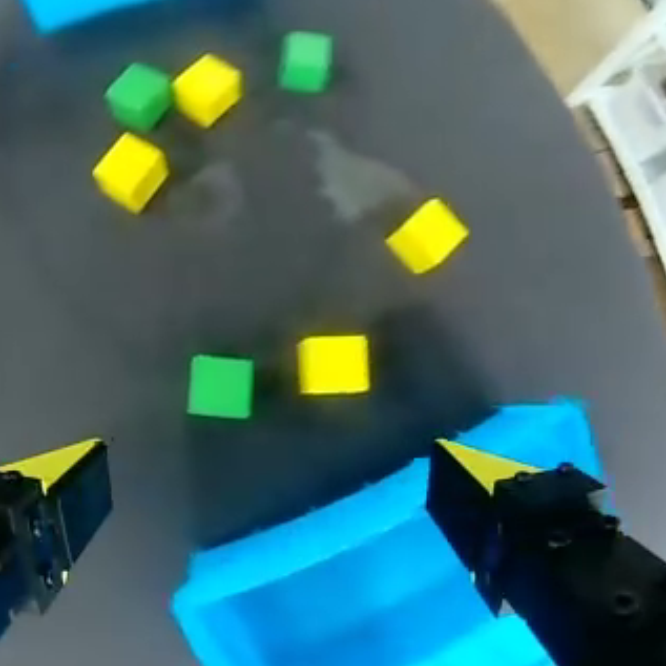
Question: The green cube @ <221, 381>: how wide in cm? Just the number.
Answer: 3.1

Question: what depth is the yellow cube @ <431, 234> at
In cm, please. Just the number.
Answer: 24.7

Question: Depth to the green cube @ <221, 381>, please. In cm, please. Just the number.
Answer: 21.6

